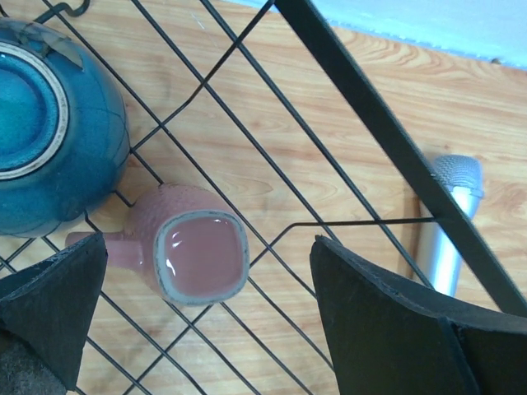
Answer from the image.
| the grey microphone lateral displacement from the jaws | 8.2 inches right |
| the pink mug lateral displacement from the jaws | 0.5 inches left |
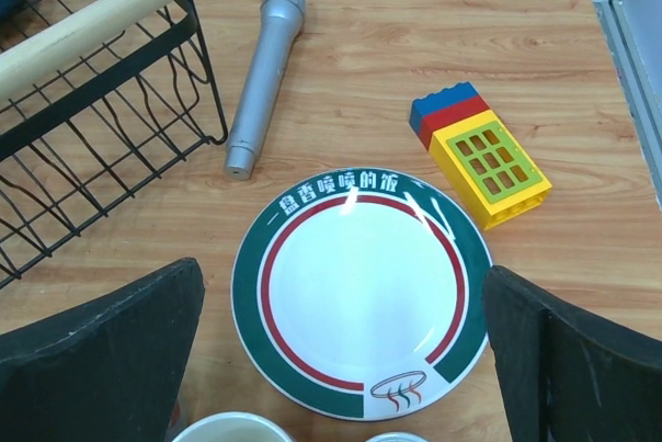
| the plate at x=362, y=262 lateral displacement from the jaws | 0.3 inches right |
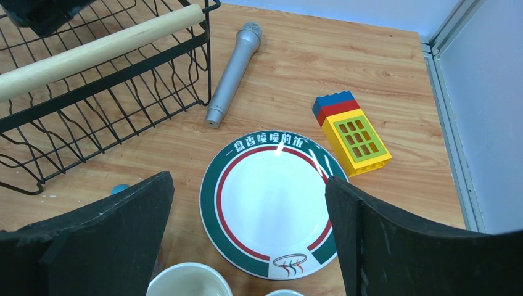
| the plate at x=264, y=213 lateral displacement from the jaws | 0.5 inches right |
